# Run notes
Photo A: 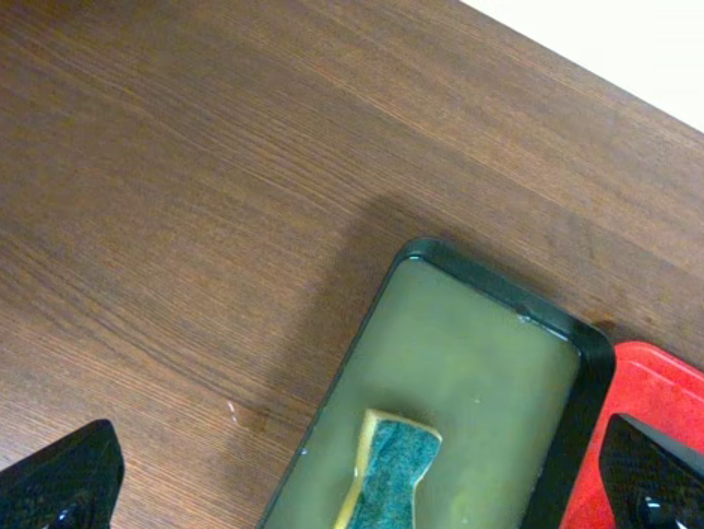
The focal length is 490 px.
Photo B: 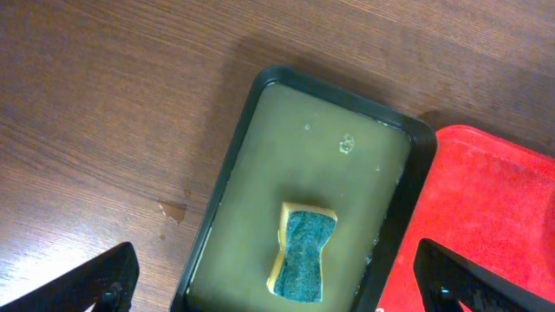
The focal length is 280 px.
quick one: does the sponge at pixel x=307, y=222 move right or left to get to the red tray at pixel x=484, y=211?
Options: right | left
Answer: right
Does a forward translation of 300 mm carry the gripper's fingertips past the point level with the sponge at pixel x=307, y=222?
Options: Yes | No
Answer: Yes
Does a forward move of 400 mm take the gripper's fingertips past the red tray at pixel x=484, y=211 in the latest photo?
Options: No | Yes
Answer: Yes
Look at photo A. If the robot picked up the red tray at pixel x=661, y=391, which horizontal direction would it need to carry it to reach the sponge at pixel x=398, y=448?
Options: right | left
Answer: left
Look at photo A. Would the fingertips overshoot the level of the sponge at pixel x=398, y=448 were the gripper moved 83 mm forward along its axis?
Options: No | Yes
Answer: No
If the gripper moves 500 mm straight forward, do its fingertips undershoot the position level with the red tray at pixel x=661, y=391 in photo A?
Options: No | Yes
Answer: No
